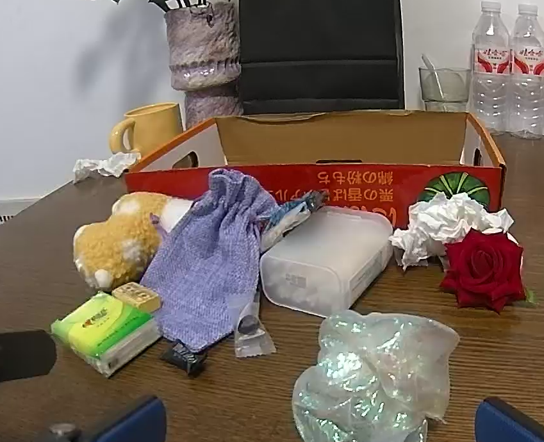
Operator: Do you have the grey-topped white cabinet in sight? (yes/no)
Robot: no
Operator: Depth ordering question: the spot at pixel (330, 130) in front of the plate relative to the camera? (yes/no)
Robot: plate not visible
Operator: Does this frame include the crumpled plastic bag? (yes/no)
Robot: yes
